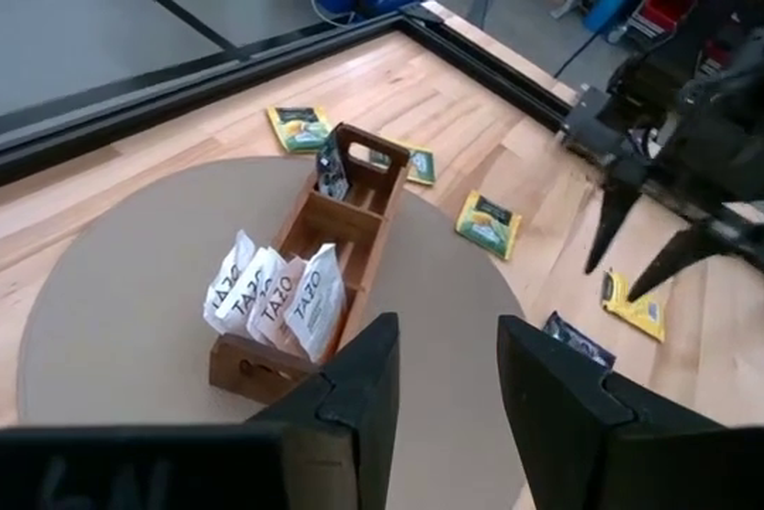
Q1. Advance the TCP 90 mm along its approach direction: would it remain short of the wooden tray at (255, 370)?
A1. yes

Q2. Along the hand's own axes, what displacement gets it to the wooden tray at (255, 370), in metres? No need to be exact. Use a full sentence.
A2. In the end effector's own frame, reaching the wooden tray at (255, 370) takes a move of 0.10 m to the left, 0.10 m down and 0.14 m forward.

